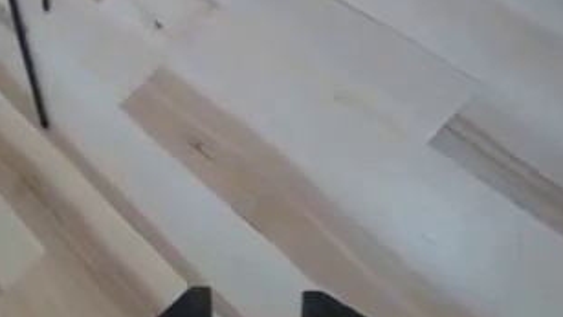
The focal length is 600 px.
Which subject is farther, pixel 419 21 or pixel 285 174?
pixel 419 21

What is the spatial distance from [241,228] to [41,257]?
0.379 ft

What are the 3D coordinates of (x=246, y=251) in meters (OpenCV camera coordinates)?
(-0.018, 0.048, 0.301)

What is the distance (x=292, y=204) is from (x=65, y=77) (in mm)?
173

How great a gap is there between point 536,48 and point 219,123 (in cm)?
16.7

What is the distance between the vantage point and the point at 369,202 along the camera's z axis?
30.3cm

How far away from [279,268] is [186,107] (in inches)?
4.43

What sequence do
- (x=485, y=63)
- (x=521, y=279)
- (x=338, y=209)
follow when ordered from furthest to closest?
1. (x=485, y=63)
2. (x=338, y=209)
3. (x=521, y=279)

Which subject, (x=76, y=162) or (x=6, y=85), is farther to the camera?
(x=6, y=85)

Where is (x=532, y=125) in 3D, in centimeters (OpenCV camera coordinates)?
(12.0, -1.5, 30.8)

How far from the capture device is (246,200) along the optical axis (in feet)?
1.028

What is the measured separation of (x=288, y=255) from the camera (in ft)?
0.973

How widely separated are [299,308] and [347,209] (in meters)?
0.055

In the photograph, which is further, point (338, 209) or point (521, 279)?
point (338, 209)

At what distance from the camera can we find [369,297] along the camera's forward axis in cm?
28.2

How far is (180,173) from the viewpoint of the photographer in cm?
32.7

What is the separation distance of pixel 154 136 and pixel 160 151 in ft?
0.035

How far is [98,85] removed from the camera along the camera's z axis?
14.28 inches

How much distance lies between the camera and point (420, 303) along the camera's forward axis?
277 millimetres

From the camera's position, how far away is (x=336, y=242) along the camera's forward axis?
296 mm

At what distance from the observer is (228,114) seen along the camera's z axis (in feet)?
1.109

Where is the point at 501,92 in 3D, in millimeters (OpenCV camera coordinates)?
(108, -32, 318)

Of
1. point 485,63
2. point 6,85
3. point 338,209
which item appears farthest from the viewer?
point 6,85
